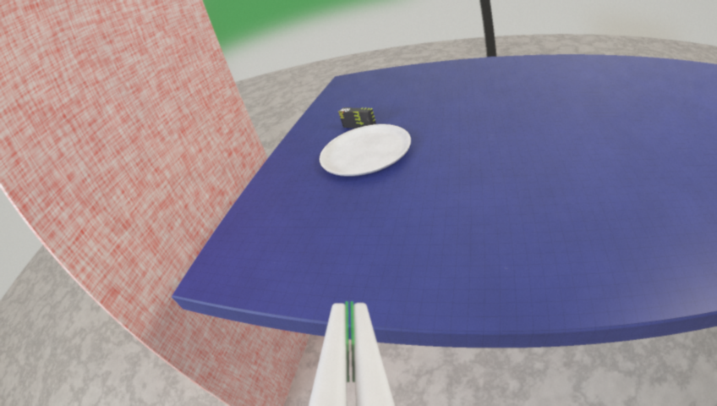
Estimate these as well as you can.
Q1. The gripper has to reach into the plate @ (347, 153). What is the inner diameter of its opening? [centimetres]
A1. 13.1 centimeters

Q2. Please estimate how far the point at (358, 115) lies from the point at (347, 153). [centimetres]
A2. 8.4 centimeters

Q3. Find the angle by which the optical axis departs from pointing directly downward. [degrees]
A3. 53°

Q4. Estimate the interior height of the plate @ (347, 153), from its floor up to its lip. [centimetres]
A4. 0.8 centimeters

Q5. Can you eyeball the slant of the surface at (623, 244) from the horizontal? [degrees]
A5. 0°

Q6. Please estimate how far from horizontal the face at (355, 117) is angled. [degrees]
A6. 90°

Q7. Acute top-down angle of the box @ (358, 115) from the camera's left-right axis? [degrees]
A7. 33°

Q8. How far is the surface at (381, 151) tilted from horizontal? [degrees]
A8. 0°

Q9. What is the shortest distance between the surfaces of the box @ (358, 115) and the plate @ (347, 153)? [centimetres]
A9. 0.4 centimeters

